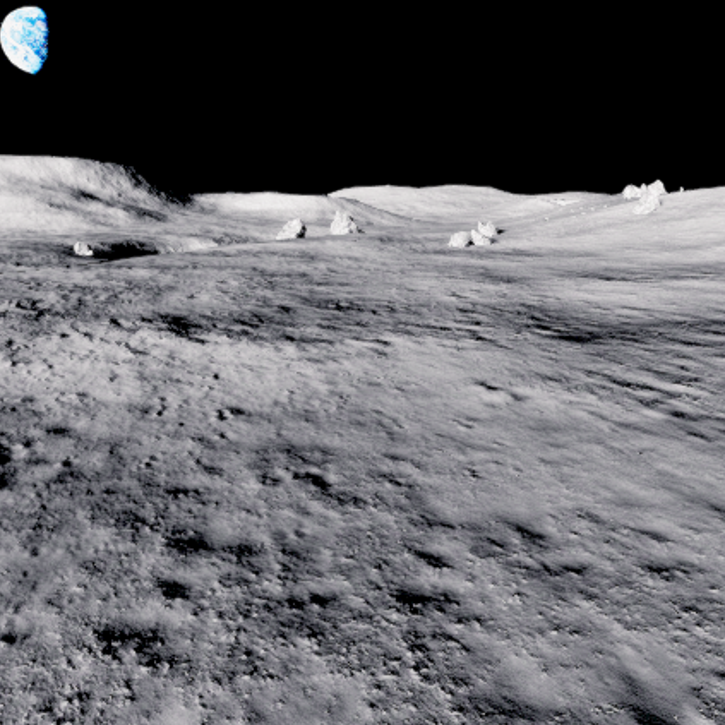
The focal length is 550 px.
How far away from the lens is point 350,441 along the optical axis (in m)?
14.1

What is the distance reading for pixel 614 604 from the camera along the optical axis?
25.7ft

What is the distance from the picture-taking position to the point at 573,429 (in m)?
14.4

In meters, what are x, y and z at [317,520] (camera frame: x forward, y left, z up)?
(10.46, 0.80, -2.99)

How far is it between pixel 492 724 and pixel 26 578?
7.42 metres

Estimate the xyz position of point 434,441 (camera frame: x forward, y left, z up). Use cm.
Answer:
(1390, -189, -203)

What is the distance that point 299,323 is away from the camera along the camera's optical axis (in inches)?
1159

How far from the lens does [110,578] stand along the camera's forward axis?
29.6 feet

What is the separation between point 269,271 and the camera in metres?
53.9

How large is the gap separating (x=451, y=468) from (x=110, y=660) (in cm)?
741

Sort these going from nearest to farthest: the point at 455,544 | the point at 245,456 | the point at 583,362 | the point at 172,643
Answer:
the point at 172,643, the point at 455,544, the point at 245,456, the point at 583,362

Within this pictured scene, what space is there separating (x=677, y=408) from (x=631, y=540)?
820cm

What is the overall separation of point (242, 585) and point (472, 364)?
46.6ft

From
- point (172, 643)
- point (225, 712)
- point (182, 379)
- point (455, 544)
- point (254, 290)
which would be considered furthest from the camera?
point (254, 290)

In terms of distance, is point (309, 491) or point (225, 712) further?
point (309, 491)

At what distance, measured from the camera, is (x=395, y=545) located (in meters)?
9.54

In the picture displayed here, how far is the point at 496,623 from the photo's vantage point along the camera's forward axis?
7.61 meters

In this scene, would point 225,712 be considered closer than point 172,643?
Yes

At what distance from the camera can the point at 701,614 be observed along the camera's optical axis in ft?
24.7

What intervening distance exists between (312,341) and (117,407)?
9.79 meters

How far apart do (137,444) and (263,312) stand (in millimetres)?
18977

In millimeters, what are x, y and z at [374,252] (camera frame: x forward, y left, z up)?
(71067, -1828, 14100)

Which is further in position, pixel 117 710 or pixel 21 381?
pixel 21 381
